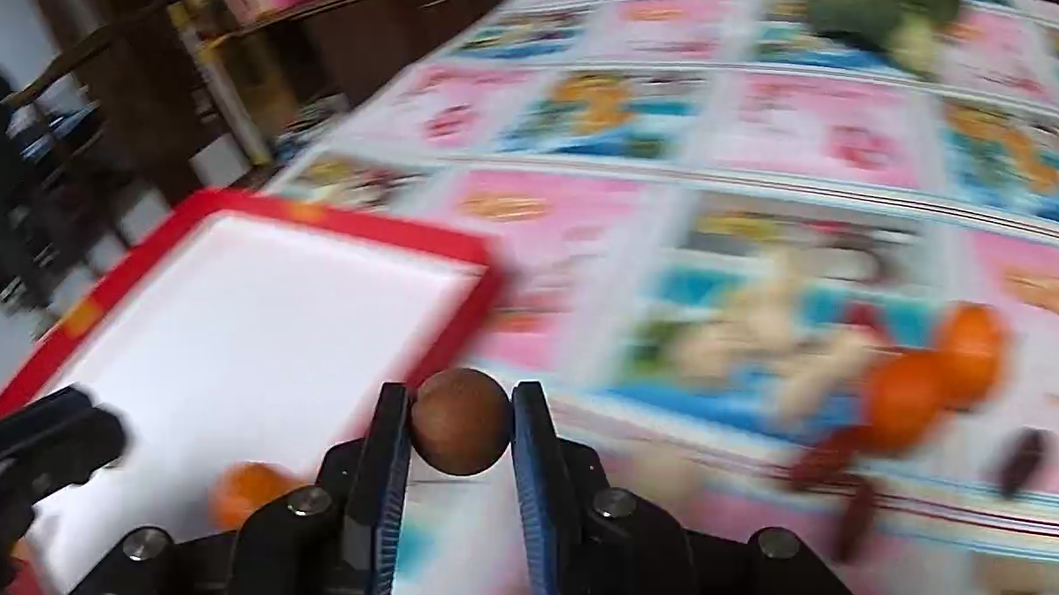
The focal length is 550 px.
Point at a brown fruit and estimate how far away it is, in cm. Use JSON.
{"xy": [460, 416], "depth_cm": 10.4}
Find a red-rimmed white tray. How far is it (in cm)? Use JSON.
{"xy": [253, 329], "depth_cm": 26.4}
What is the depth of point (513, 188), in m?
0.299
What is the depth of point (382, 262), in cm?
27.4
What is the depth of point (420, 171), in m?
0.352
